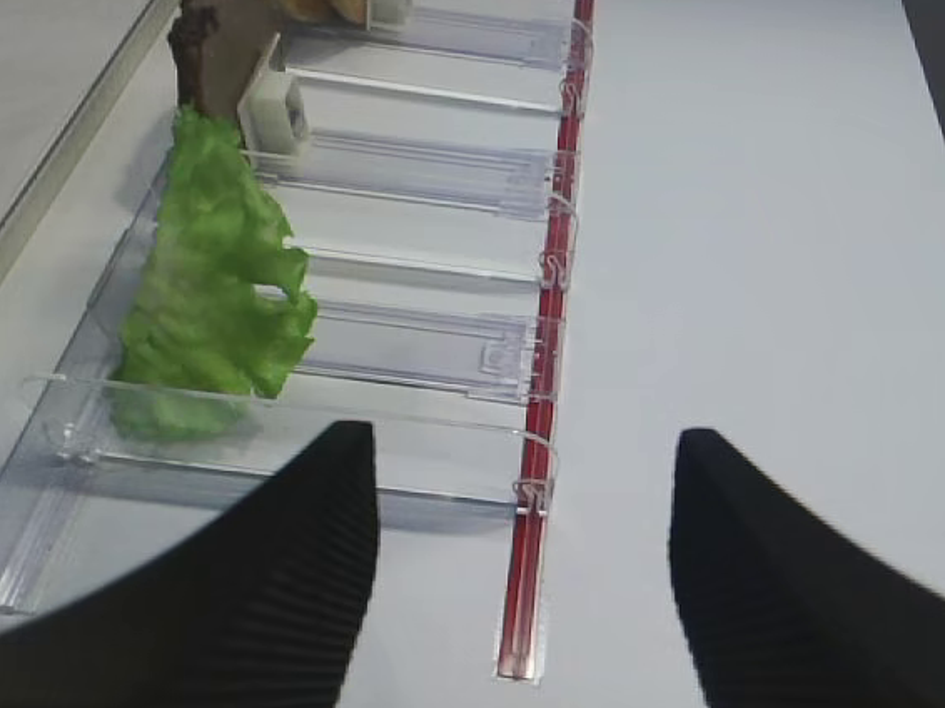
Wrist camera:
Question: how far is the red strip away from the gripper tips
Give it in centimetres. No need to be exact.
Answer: approx 18 cm

